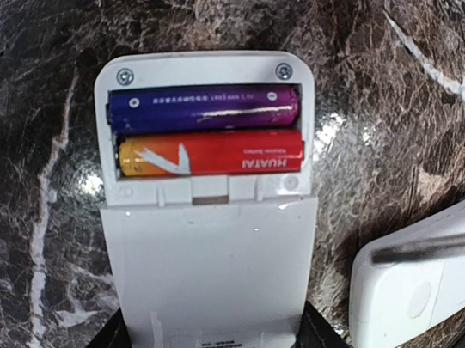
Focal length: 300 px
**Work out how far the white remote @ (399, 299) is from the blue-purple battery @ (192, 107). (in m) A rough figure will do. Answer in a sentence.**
The vector from the white remote @ (399, 299) to the blue-purple battery @ (192, 107) has a length of 0.09 meters.

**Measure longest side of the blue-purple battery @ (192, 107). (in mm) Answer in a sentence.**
The physical length of the blue-purple battery @ (192, 107) comes to roughly 43 millimeters.

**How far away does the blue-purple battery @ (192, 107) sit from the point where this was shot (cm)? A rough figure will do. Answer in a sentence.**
Looking through the camera, the blue-purple battery @ (192, 107) is about 6 centimeters away.

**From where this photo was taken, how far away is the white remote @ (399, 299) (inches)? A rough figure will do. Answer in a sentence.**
The white remote @ (399, 299) appears at a camera distance of 3 inches.

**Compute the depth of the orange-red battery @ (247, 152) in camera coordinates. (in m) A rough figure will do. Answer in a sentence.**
Measured from the camera, the orange-red battery @ (247, 152) is 0.07 meters away.

